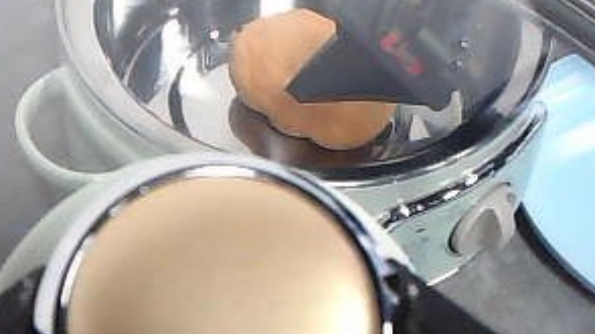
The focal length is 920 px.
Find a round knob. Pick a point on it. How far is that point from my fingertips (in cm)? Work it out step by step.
Where the fingertips would meet: pixel (216, 292), depth ≈ 13.3 cm
Round knob: pixel (223, 318), depth ≈ 10.4 cm
Ahead = object depth − fingertip depth = 10.4 − 13.3 = -2.9 cm
Right of the fingertips ≈ 0.1 cm
Down from the fingertips ≈ -0.3 cm
Distance = √(ahead² + right² + down²) = √((-2.9)² + 0.1² + (-0.3)²) = 2.9 cm
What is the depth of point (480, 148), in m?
0.383
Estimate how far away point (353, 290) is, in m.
0.107
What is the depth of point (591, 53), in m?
0.178
